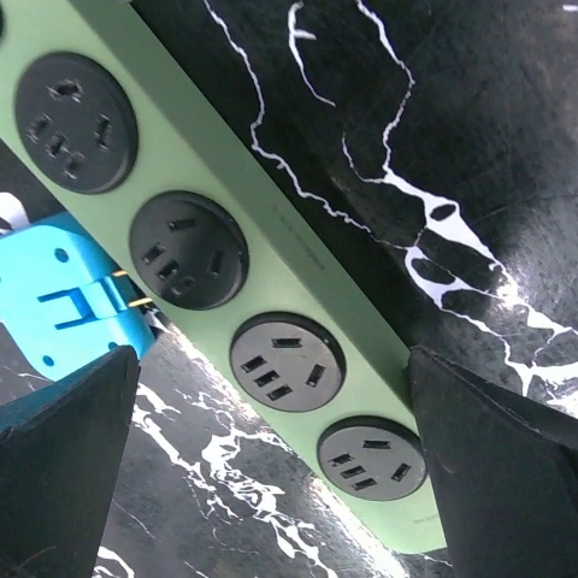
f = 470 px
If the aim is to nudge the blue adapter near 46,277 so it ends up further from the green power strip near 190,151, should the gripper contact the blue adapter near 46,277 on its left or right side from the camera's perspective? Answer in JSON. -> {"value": "right"}
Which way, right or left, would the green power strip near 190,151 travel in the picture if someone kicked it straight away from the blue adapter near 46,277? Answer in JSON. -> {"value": "right"}
